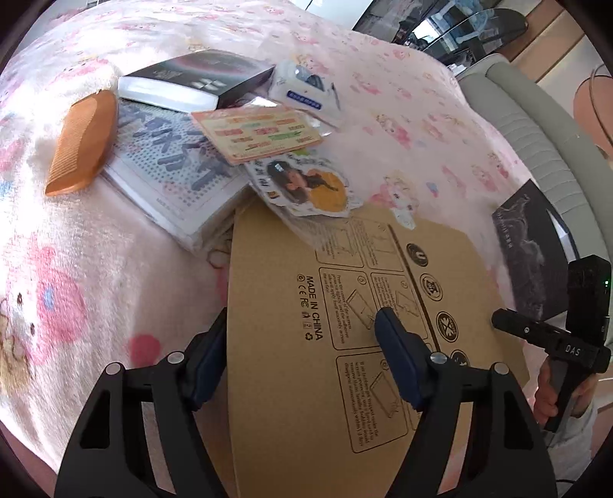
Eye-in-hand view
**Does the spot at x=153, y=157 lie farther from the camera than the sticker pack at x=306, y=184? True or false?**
false

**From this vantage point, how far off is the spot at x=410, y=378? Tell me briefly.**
Roughly 6.9 centimetres from the viewpoint.

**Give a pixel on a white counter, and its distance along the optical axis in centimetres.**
No white counter in view, so I can't say.

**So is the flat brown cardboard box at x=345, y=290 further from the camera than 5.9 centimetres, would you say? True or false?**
true

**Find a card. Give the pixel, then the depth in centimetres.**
x=256, y=134, 15.4 centimetres

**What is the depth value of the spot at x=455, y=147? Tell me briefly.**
45.4 centimetres, roughly.

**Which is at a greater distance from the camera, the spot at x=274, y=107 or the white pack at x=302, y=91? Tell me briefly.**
It would be the white pack at x=302, y=91.

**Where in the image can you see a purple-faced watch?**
I don't see any purple-faced watch in this image.

